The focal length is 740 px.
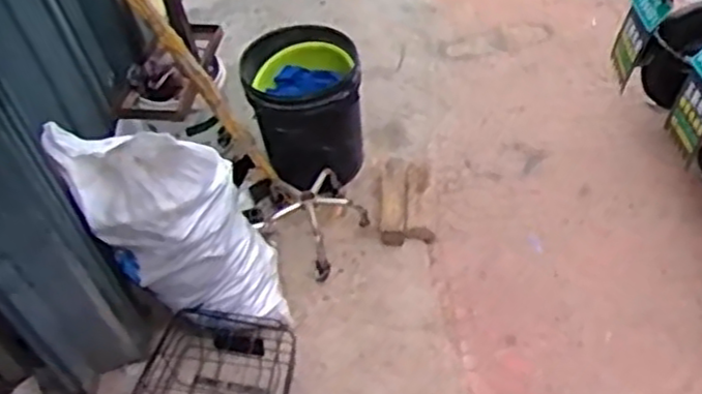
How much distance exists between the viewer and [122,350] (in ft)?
6.23

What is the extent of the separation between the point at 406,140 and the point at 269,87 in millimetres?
509

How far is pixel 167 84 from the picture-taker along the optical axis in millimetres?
2181

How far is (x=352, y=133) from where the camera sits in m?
2.22

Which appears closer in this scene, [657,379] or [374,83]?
[657,379]

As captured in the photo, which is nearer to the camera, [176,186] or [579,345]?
[176,186]

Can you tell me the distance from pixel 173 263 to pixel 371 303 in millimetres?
602

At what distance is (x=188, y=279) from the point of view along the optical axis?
1825 millimetres

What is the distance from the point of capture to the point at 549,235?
2.23 metres

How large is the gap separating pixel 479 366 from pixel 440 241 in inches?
17.46

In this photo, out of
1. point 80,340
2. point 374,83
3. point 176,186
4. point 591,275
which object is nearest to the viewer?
point 176,186

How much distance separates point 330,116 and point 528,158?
714 mm

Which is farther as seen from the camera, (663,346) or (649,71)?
(649,71)

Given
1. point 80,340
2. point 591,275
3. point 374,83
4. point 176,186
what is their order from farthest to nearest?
1. point 374,83
2. point 591,275
3. point 80,340
4. point 176,186

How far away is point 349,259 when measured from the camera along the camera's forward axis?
2149 mm

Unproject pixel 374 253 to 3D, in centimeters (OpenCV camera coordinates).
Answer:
(6.8, 16.5, 216.3)

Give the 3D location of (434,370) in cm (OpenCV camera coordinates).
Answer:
(21.3, 44.3, 190.3)

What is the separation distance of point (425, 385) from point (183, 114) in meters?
1.00

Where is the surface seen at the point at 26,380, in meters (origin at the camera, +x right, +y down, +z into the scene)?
(-0.816, 0.460, 1.899)

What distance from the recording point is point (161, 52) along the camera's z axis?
90.71 inches

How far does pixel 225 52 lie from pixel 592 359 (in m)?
1.73

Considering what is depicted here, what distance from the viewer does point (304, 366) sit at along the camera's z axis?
201.9 cm

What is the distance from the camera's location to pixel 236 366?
187.8 cm
